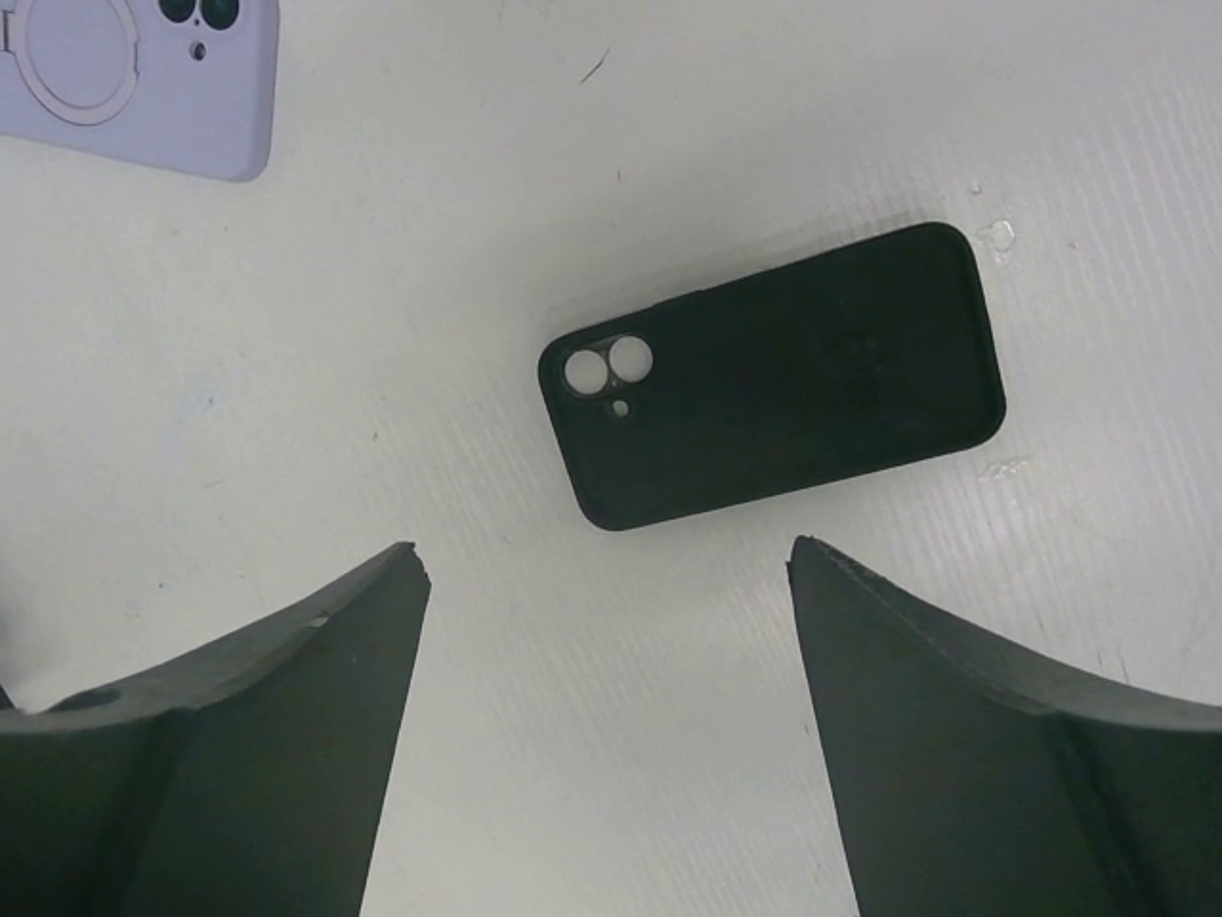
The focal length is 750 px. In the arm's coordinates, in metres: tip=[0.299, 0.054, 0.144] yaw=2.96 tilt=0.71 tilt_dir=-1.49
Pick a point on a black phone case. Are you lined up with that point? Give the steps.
Black phone case: at (837, 363)
Spot straight below the gripper: (687, 448)
Error right in the image ~ 0.051 m
Error up in the image ~ 0.032 m
Image right, in the arm's axes = (cos(yaw), sin(yaw)) = (cos(2.96), sin(2.96)) = (-0.984, 0.181)
Image up, in the arm's axes = (-sin(yaw), cos(yaw)) = (-0.181, -0.984)
Move = error right * image right + error up * image up = 0.051 * (-0.984, 0.181) + 0.032 * (-0.181, -0.984) = (-0.056, -0.022) m
Goal = tip + move = (0.299, 0.054) + (-0.056, -0.022) = (0.243, 0.032) m
Length of the move = sqrt((-0.056)**2 + (-0.022)**2) = 0.060 m
Lined up (within 0.02 m)? 0.060 >= 0.02, so no
